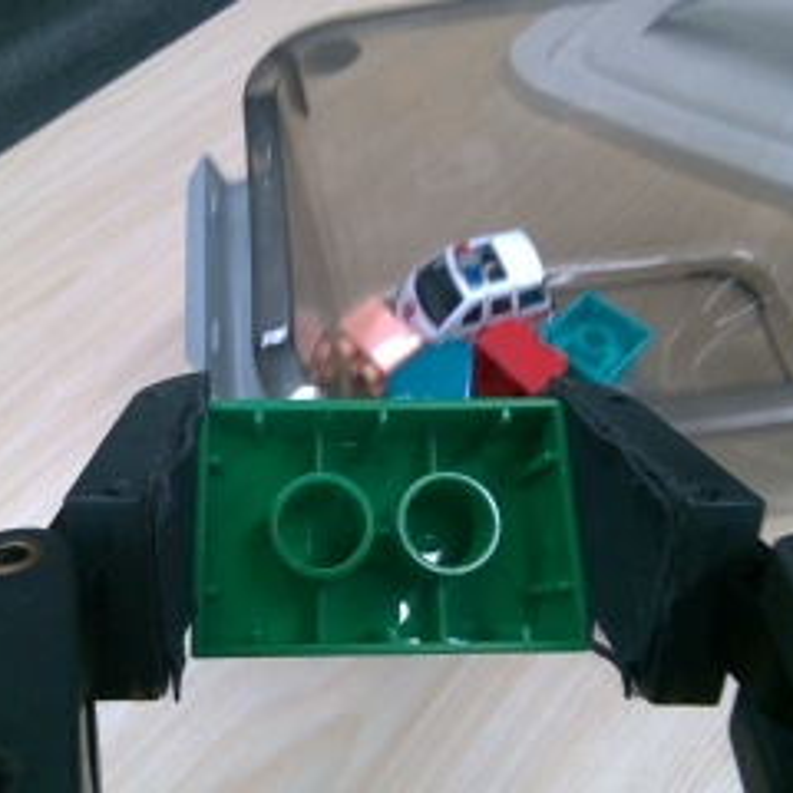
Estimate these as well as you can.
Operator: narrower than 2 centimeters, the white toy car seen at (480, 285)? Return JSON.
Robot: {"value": false}
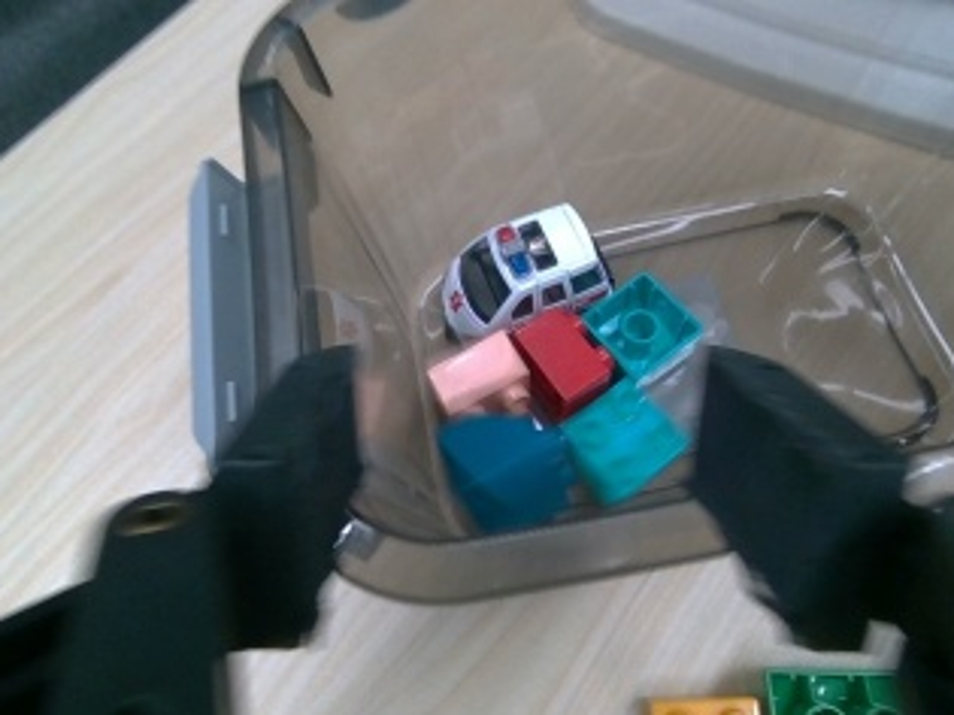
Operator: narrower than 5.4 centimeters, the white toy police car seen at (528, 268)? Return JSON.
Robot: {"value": true}
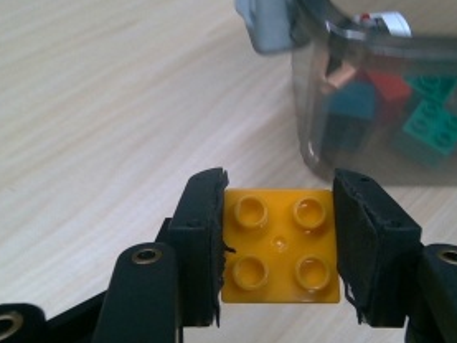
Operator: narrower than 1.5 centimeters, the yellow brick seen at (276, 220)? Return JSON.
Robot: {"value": false}
